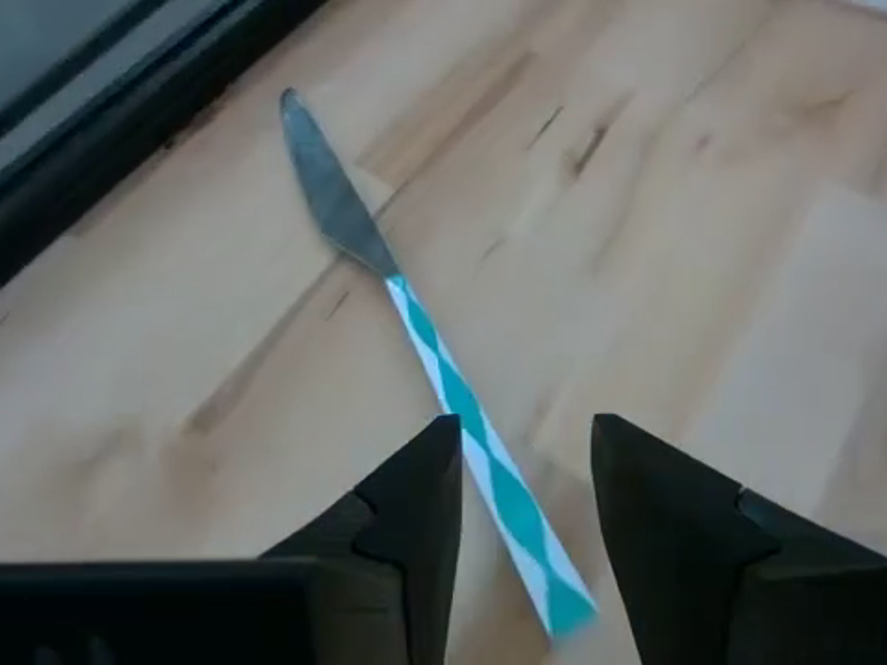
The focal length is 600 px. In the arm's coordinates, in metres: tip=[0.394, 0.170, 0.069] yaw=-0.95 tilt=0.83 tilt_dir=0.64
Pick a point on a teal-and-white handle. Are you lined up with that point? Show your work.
Teal-and-white handle: pixel (555, 588)
Spot straight below the gripper: (517, 511)
Gap right in the image ≈ 0.010 m
Gap up in the image ≈ -0.019 m
Image right, in the arm's axes = (cos(yaw), sin(yaw)) = (cos(-0.95), sin(-0.95)) = (0.582, -0.813)
Image up, in the arm's axes = (-sin(yaw), cos(yaw)) = (0.813, 0.582)
Move = gap right × image right + gap up × image up = 0.010 × (0.582, -0.813) + (-0.019) × (0.813, 0.582) = (-0.010, -0.019) m
New position = tip + move = (0.394, 0.170) + (-0.010, -0.019) = (0.384, 0.151) m
Distance to move = √((-0.010)² + (-0.019)²) = 0.021 m
Lined up (within 0.02 m)? 0.021 ≥ 0.02, so no
